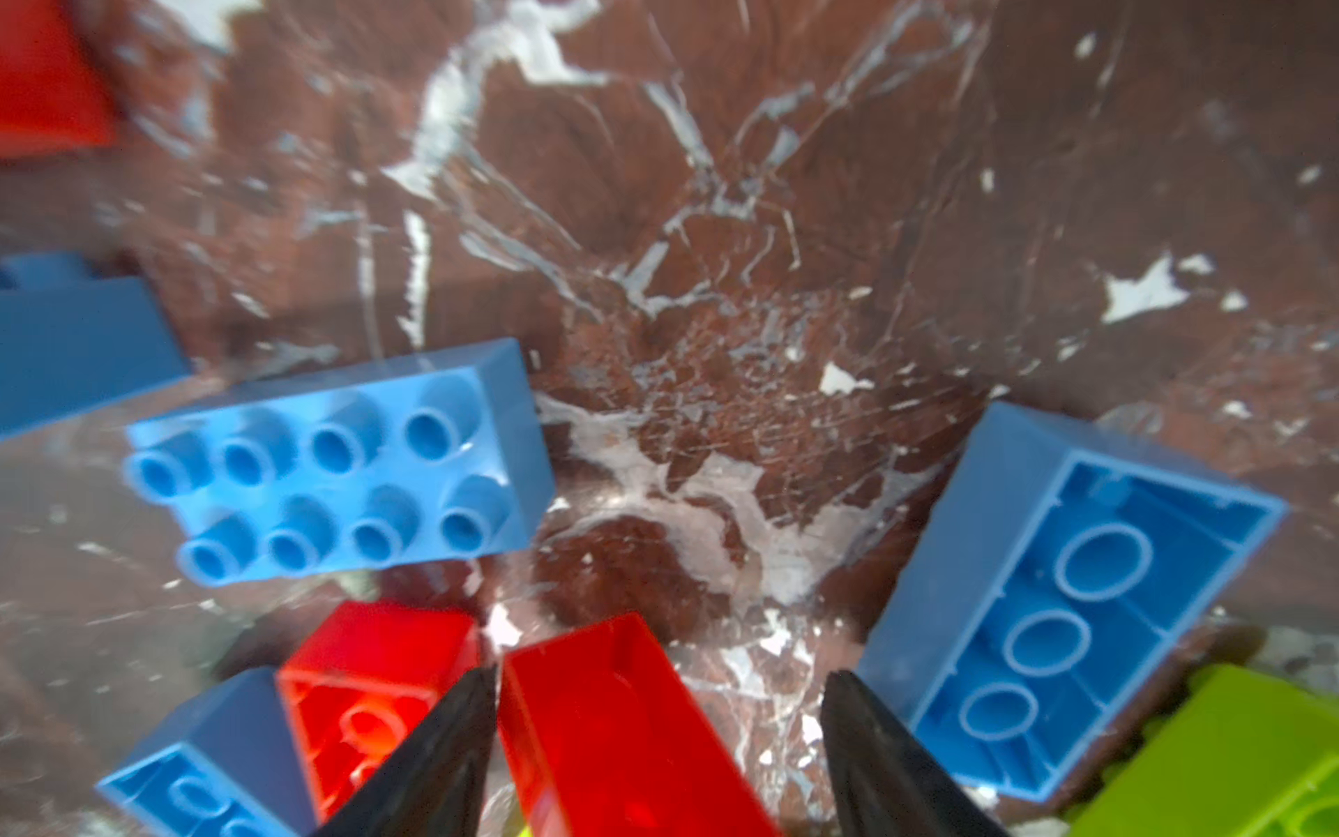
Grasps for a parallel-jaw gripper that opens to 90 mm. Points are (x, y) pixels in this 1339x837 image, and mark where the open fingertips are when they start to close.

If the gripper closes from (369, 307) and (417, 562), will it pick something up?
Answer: Yes

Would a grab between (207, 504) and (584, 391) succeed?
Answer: Yes

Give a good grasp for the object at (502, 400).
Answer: [[317, 302], [425, 571]]

